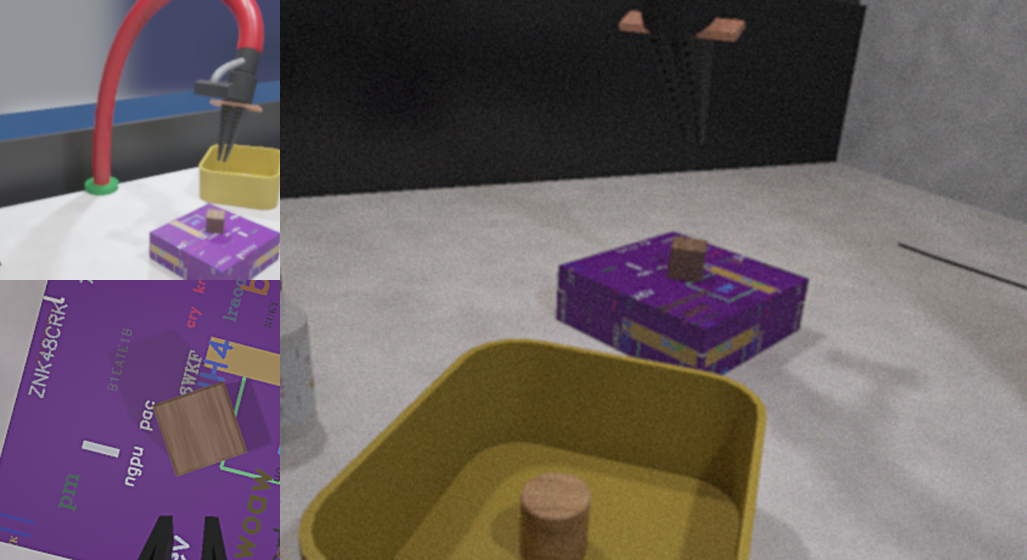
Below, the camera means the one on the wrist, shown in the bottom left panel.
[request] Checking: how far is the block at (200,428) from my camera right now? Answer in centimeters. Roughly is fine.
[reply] 22
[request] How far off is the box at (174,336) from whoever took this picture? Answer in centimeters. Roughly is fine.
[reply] 26
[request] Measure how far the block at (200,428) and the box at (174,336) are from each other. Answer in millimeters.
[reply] 57
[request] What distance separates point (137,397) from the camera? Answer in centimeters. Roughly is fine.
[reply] 26
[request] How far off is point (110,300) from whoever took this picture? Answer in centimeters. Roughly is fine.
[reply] 26
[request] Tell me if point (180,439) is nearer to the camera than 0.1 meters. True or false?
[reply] False
